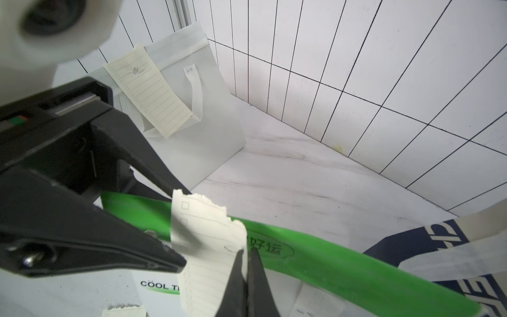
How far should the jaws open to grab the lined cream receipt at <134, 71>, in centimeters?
6.7 cm.

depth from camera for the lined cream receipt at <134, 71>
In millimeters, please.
285 mm.

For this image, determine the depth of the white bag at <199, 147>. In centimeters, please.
38.2 cm.

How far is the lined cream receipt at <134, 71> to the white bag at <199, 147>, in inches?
6.5 in.

